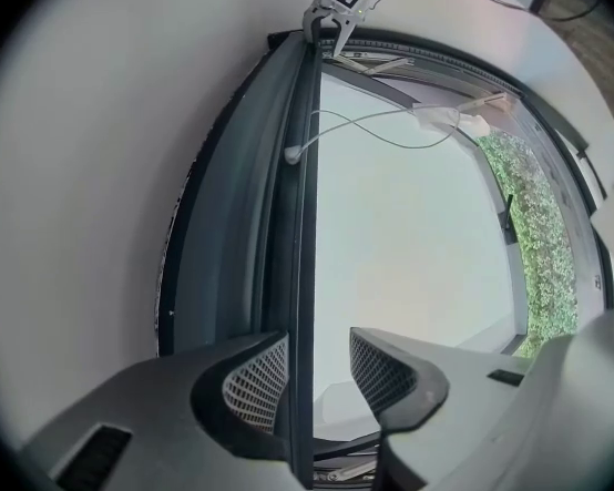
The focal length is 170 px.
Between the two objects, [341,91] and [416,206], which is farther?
[341,91]

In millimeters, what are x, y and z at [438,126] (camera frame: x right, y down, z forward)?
(437, -409, 399)

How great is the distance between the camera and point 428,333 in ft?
0.737

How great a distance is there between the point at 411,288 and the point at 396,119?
1.562 ft

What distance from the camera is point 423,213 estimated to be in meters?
0.294

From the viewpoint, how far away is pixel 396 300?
231 mm

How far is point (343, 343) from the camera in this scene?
0.657 ft

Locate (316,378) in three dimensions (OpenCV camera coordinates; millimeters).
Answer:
(9, 170, 180)

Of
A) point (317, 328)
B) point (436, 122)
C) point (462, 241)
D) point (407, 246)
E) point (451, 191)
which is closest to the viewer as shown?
point (317, 328)

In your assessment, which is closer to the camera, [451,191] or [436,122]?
[451,191]

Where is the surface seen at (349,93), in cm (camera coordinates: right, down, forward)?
(11.4, -44.1, 37.5)

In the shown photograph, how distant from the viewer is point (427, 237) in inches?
10.97

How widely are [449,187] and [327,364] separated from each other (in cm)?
49.5

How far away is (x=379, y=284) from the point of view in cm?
23.3

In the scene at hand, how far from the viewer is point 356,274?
23.1 centimetres

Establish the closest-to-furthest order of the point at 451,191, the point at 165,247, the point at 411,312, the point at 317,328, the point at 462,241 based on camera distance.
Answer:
the point at 165,247 → the point at 317,328 → the point at 411,312 → the point at 462,241 → the point at 451,191

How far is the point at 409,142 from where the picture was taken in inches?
14.16

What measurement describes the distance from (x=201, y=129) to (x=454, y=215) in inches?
20.63

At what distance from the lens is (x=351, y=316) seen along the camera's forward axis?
0.213 m

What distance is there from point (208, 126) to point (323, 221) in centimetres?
21.0

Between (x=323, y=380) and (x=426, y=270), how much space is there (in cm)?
24.6

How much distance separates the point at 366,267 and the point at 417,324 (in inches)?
5.27

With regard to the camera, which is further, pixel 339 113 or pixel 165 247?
pixel 339 113
